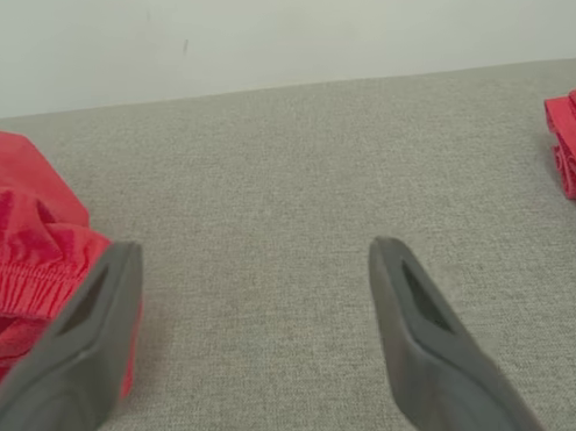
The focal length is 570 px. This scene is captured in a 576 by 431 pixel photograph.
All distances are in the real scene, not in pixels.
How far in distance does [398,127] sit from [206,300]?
7.54 inches

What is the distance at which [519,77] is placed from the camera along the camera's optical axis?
0.451m

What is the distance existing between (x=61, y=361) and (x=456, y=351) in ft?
0.187

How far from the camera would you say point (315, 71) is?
0.651 meters

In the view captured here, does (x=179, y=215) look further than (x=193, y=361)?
Yes

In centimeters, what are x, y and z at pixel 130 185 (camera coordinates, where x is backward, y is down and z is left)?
(-34.5, -1.9, 9.5)

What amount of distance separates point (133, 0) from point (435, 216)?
46.6 centimetres

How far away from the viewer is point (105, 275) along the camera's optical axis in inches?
3.89

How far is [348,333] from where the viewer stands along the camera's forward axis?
232 millimetres

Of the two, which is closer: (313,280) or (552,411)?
(552,411)

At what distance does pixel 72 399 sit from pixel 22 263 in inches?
5.07

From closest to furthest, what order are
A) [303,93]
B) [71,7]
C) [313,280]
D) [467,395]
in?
[467,395]
[313,280]
[303,93]
[71,7]

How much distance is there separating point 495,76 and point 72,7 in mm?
442

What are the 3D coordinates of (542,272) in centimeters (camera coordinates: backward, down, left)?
(-25.1, 2.5, -11.2)

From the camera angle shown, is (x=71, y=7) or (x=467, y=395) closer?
(x=467, y=395)

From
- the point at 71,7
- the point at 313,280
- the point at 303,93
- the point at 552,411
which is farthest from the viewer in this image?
the point at 71,7

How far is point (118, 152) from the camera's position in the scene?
1.270 ft

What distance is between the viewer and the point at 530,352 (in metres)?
0.218

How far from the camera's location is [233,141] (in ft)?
1.259

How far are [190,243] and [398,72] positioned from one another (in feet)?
1.440

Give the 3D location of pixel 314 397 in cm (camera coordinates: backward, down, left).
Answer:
(-21.1, 6.8, -1.0)

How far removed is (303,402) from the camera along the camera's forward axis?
21.0 centimetres

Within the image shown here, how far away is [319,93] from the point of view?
1.510ft
